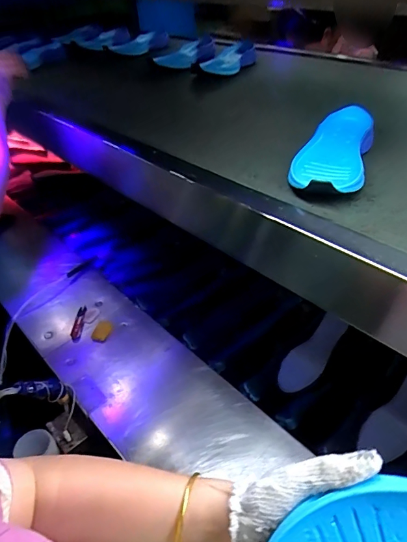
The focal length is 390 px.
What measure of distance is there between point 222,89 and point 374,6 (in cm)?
91.7

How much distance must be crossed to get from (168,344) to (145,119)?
793 mm

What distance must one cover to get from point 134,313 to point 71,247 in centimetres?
45.5

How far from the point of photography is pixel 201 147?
1354mm

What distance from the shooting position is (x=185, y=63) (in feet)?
4.041

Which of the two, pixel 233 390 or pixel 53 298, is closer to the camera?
pixel 233 390

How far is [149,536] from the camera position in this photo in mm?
326

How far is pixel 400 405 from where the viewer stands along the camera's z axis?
735 millimetres

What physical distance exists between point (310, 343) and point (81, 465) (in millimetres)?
608

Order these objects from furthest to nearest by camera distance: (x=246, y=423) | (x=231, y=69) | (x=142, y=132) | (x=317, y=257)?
(x=142, y=132), (x=231, y=69), (x=246, y=423), (x=317, y=257)

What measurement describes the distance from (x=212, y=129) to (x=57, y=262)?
65.0 cm

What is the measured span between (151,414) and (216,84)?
88.3 cm

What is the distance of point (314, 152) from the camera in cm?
58.3

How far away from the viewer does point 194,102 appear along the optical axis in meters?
1.193

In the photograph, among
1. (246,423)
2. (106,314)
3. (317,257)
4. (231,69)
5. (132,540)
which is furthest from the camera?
(231,69)

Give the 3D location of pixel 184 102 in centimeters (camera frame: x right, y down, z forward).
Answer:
(-5.7, -52.1, 121.6)

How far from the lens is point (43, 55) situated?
57.01 inches

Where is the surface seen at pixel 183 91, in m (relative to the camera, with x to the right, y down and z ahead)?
(-0.062, -0.540, 1.187)

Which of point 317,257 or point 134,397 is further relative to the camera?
point 134,397

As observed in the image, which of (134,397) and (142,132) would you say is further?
(142,132)

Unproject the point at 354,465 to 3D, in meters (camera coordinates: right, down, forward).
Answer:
(0.108, 0.139, 0.282)

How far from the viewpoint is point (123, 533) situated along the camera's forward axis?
0.328 meters

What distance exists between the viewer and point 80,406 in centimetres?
79.1
